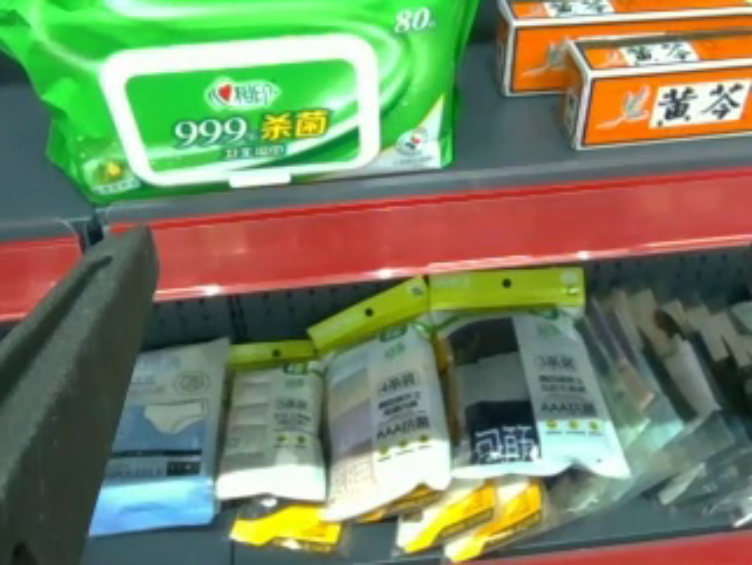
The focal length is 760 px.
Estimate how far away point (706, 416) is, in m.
0.798
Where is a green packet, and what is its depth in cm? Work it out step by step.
Position in the image: (242, 64)
Opposite edges: (33, 85), (466, 39)
Size in pixels = √((466 - 33)² + (85 - 39)²) = 435 px
Physical size ≈ 18.9 cm
Distance = focal length × physical size / size in pixels = 760 × 18.9 / 435 = 33.0 cm
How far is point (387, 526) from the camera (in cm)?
72.1
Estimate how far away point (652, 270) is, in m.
0.894
